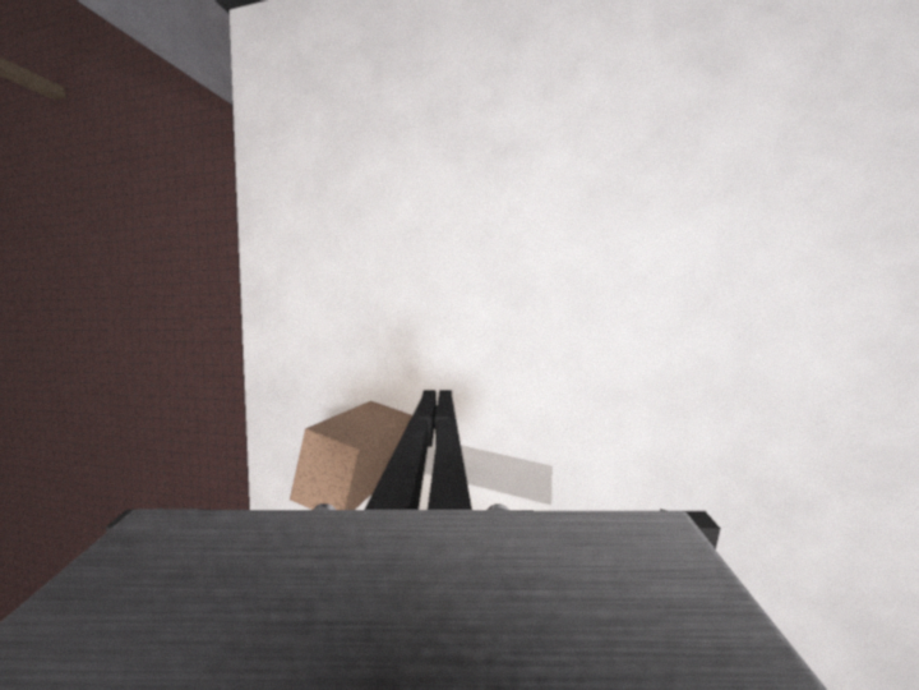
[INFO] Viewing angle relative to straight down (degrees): 14°
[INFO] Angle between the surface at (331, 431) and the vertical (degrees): 1°
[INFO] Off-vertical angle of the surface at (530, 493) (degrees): 1°
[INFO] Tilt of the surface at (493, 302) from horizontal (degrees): 0°
